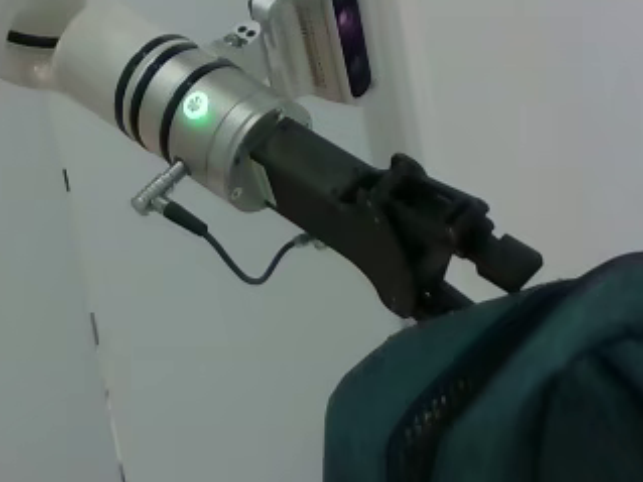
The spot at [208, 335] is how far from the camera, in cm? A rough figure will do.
138
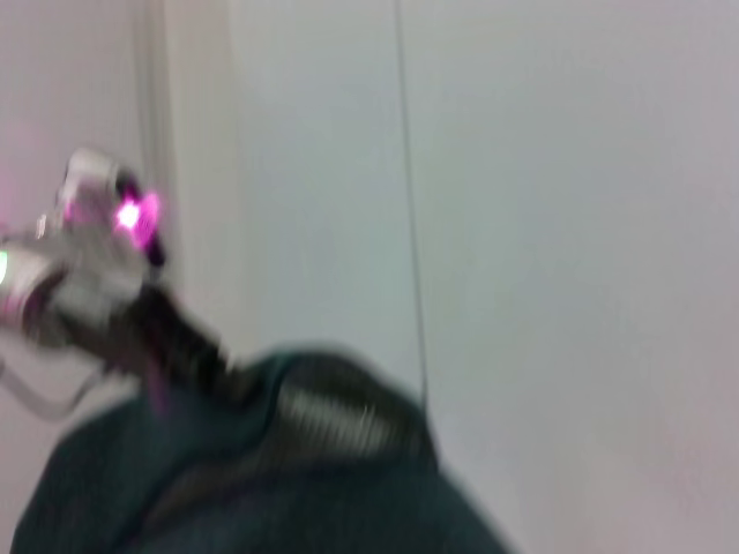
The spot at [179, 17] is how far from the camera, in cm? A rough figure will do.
107
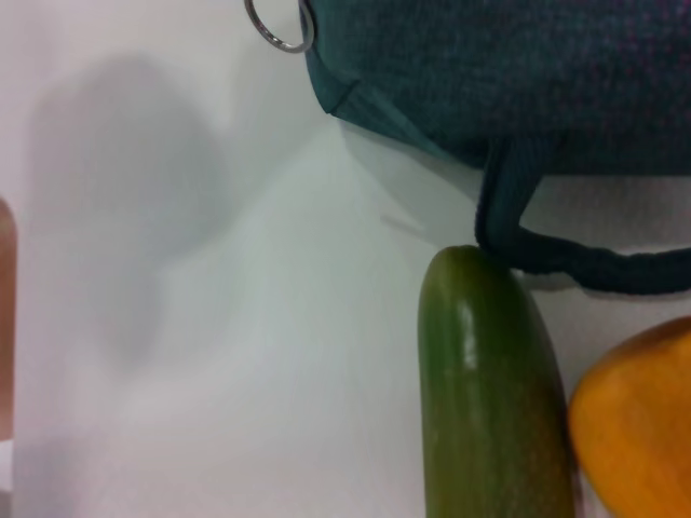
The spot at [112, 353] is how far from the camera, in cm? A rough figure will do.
27
